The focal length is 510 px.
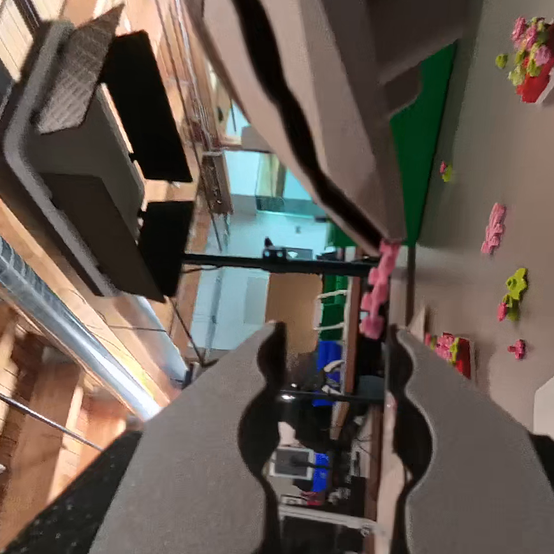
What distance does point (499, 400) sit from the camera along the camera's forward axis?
0.256 m

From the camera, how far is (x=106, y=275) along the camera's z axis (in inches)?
28.41

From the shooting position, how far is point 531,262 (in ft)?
0.807

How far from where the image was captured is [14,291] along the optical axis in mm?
3239

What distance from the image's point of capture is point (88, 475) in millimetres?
83

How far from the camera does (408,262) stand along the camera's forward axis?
2.074 ft

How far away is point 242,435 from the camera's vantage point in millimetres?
91
